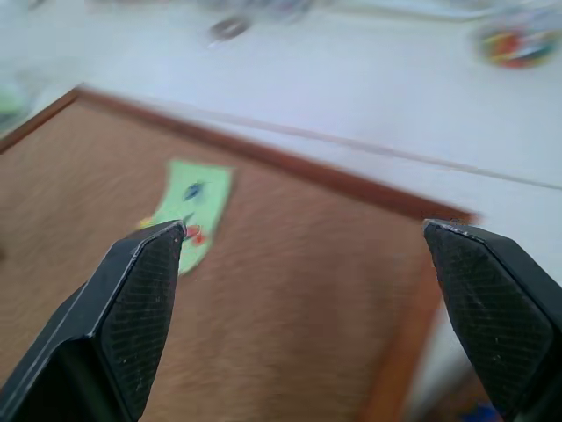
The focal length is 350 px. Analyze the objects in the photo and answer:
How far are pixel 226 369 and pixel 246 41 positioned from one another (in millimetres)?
350

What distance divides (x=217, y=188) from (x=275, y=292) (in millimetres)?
93

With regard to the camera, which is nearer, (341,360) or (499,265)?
(499,265)

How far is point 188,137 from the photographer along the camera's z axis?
11.81 inches

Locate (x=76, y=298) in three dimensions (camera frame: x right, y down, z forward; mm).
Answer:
(-36, 16, 62)

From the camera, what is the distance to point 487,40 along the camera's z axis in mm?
296

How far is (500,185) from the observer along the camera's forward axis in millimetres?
217

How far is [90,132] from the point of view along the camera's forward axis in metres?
0.33

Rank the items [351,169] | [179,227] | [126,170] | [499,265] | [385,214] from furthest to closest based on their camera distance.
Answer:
[126,170] > [351,169] > [385,214] > [179,227] > [499,265]

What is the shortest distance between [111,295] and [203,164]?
8.73 inches

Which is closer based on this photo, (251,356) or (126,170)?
(251,356)

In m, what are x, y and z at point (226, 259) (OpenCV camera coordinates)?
(-0.031, 0.031, 0.217)

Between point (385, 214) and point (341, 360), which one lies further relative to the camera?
point (385, 214)

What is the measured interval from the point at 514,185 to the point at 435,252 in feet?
0.52

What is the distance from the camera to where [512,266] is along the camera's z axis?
0.221 feet

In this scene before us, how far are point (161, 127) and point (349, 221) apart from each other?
198mm

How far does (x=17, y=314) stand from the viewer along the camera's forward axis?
21.8cm

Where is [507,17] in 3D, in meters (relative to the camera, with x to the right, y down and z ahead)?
(0.196, -0.162, 0.287)

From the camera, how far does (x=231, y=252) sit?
220mm

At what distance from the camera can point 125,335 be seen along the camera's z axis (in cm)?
6.3

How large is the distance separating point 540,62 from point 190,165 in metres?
0.30

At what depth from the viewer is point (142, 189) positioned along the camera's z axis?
27.0 centimetres

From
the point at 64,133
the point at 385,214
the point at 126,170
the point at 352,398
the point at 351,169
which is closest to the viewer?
the point at 352,398
